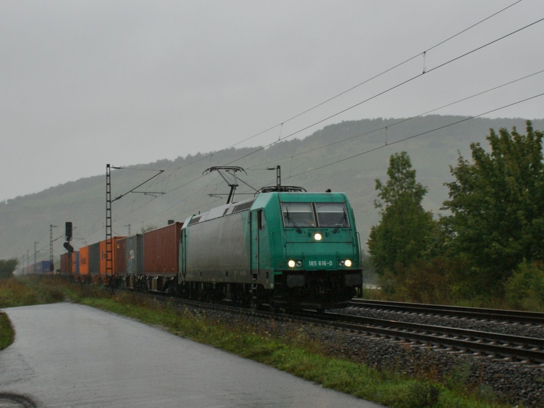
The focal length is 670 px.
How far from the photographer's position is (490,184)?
2647 centimetres

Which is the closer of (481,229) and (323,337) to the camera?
(323,337)

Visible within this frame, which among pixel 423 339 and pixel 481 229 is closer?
pixel 423 339

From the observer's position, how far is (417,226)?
4972cm

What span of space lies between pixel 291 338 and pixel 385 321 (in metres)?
3.87

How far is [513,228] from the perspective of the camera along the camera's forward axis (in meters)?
25.6

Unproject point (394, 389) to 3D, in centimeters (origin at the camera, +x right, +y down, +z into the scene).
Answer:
(150, 226, 821)

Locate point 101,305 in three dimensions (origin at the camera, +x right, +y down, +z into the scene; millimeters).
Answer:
(-7266, 4309, 28720)

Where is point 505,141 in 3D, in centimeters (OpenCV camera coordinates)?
(962, -255, 2765)

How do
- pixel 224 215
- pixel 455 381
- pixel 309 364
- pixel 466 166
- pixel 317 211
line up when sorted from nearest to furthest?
pixel 455 381 < pixel 309 364 < pixel 317 211 < pixel 224 215 < pixel 466 166

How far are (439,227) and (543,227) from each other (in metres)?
8.78

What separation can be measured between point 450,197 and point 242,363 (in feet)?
85.5

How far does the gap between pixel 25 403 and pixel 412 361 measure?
5606mm

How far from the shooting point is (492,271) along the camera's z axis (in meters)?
26.3

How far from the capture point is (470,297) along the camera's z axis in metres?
26.4

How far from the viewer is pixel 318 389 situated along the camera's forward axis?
29.4 ft

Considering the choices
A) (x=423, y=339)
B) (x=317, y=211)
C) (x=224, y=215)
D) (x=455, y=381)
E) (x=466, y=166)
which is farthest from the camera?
(x=466, y=166)

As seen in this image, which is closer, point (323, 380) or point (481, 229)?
point (323, 380)

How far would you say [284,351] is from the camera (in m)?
11.7

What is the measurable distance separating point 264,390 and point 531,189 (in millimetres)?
20117

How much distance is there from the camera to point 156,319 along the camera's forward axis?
20.0 metres

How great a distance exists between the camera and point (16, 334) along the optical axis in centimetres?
1713

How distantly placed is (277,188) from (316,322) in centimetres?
533
